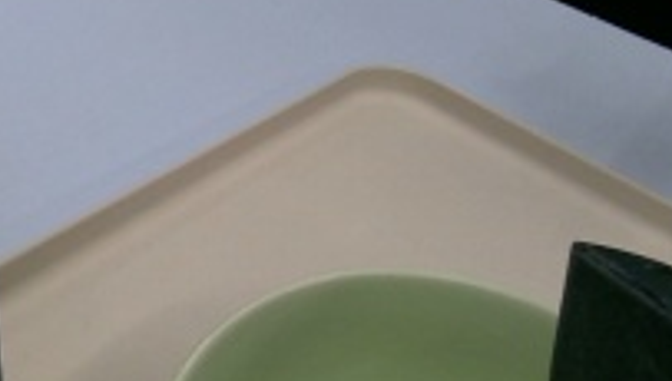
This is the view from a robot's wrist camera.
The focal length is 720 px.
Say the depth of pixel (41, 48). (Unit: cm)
31.8 centimeters
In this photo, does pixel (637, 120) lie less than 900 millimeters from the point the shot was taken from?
yes
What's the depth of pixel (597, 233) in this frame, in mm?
319 millimeters
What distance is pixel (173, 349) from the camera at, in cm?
20.9 centimeters
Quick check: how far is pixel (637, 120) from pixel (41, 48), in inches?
12.0 inches
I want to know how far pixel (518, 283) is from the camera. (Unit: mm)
279 millimeters
